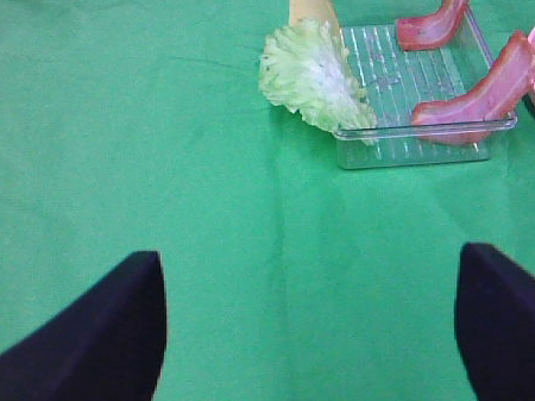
the lettuce seen at (304, 75) distance to camera = 44 centimetres
